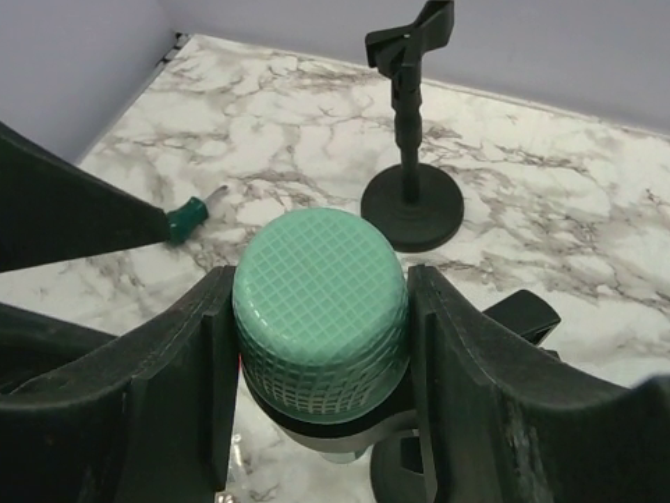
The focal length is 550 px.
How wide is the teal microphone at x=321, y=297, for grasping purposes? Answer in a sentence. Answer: That'd be about 3.6 centimetres.
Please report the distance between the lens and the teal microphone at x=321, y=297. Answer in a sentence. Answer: The depth is 11.2 centimetres.
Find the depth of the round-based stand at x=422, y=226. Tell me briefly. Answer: Somewhere near 56.0 centimetres.
